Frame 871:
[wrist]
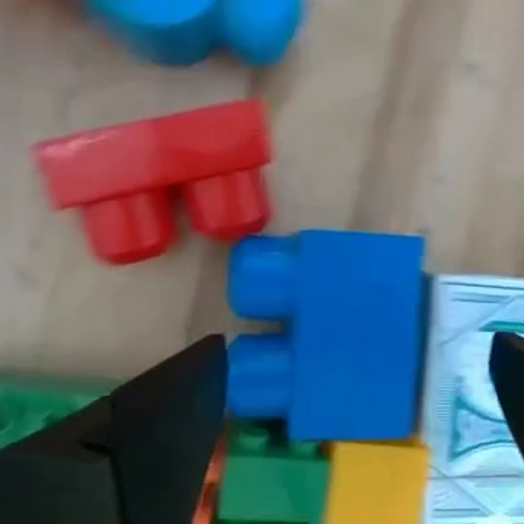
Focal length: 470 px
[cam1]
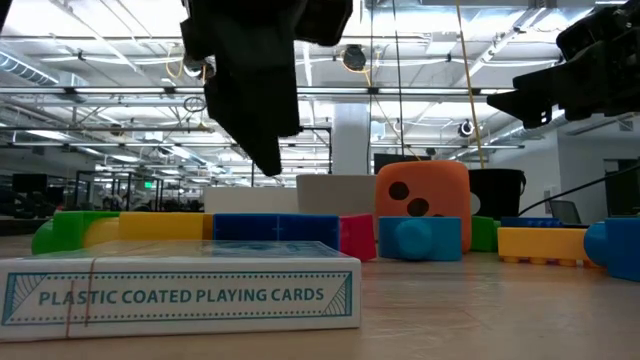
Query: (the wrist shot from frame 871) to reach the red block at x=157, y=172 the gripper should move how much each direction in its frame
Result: 0.057 m to the left, 0.034 m up and 0.047 m forward.
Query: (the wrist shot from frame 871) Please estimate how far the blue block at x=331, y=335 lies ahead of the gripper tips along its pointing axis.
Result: Close to 0.038 m.
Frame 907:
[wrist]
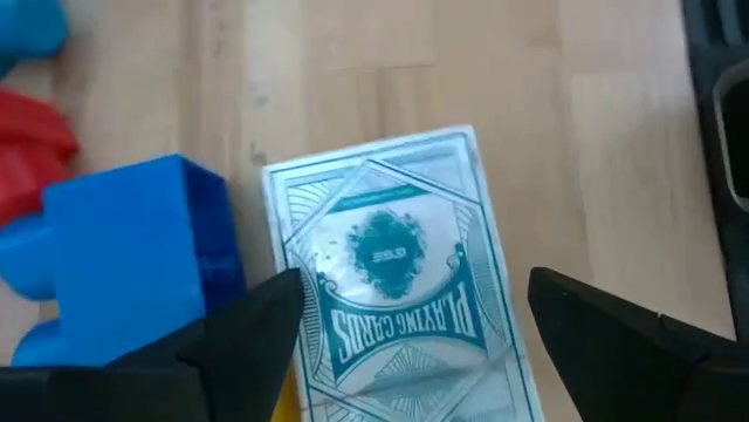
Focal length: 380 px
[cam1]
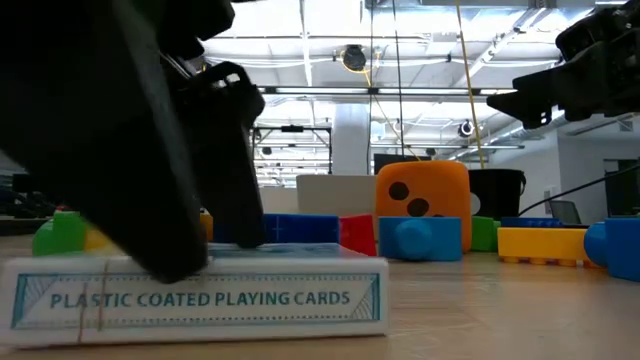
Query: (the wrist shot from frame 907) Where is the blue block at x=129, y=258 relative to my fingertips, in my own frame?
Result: It needs 0.070 m to the left, 0.015 m up and 0.015 m back.
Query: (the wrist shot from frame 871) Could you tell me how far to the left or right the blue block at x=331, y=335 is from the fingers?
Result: 0.004 m to the left to line up with the blue block at x=331, y=335.
